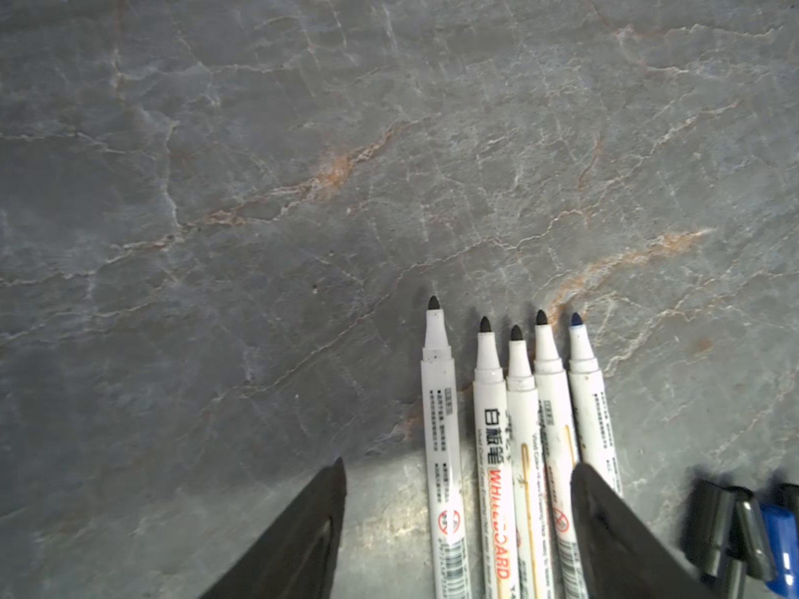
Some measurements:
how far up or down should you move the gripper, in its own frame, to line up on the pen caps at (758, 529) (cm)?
7 down

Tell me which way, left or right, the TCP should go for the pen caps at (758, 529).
right

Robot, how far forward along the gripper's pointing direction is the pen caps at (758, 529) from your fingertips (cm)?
3

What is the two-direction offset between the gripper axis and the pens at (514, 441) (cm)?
3 to the right, 3 down

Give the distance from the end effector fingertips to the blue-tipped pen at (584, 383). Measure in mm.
78

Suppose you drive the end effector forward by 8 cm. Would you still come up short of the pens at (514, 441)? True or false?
false

